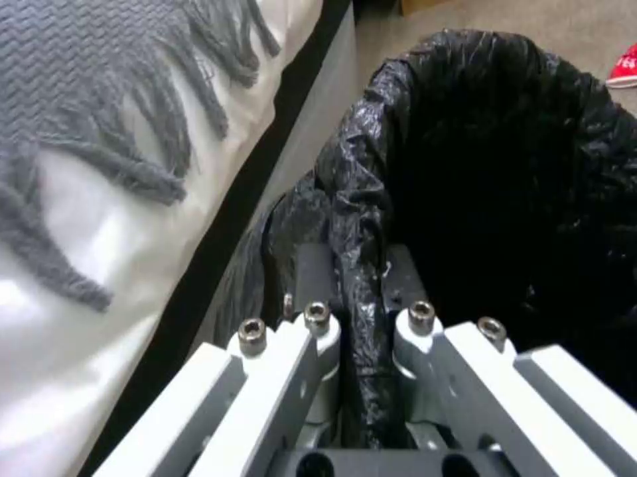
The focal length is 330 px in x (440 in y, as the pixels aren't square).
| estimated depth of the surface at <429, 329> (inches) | 3.5 |
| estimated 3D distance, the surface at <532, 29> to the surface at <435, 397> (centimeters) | 110.8 |
